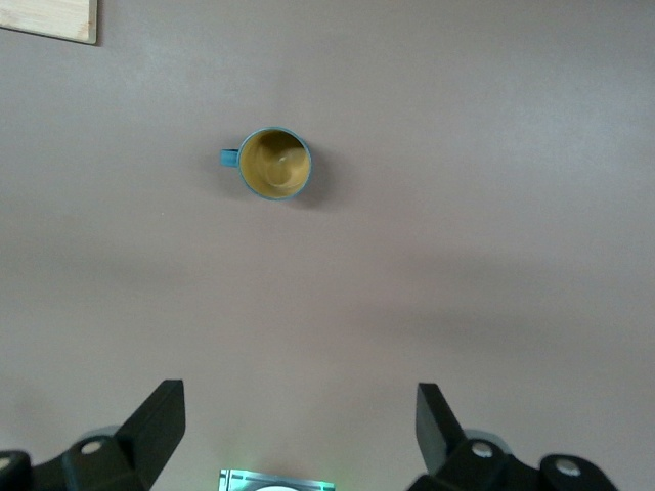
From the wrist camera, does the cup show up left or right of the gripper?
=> left
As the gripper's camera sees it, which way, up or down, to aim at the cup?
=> up
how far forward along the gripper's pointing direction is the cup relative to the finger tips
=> 15 in
